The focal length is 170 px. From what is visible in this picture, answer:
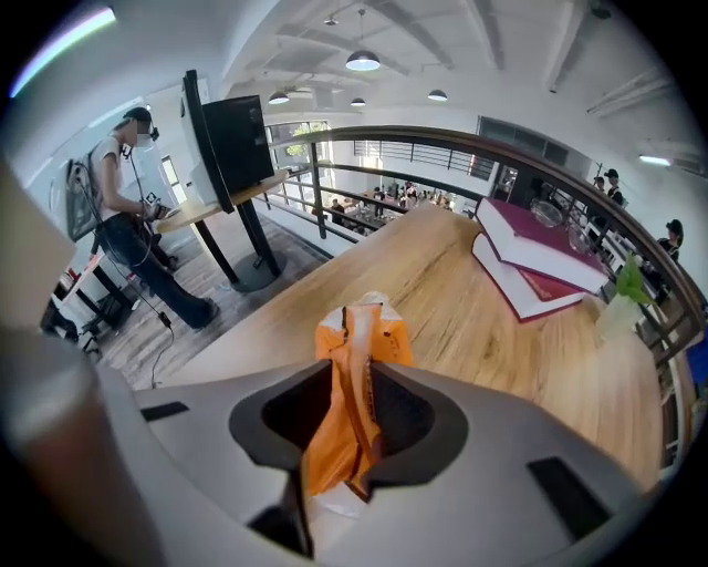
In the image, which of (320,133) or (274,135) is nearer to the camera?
(320,133)

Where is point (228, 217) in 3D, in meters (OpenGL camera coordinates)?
(-2.224, 1.147, -2.512)

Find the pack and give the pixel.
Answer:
(362, 338)

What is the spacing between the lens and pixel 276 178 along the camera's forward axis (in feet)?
2.77

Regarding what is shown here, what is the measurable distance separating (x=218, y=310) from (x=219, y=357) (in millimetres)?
1382

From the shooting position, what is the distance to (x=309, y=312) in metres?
0.21

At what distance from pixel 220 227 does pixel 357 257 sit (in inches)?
120.36

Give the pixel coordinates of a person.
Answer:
[123, 212]

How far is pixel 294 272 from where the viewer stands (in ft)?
4.62

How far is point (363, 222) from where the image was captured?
1.12 m

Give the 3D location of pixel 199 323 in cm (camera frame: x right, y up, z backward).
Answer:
(-121.2, -33.9, -104.0)

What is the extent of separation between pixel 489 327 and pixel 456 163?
587.1 cm

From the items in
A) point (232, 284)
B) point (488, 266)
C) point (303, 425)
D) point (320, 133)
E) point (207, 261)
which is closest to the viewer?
point (303, 425)

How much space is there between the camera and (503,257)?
19.4 centimetres

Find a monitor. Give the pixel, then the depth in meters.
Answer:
(238,145), 0.603 meters

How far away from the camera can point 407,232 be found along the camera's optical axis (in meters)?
0.35

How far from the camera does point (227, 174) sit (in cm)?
63.5

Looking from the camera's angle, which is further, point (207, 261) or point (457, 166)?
point (457, 166)

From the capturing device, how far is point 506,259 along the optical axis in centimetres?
19.2

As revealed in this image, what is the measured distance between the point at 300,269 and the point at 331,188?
71.8cm
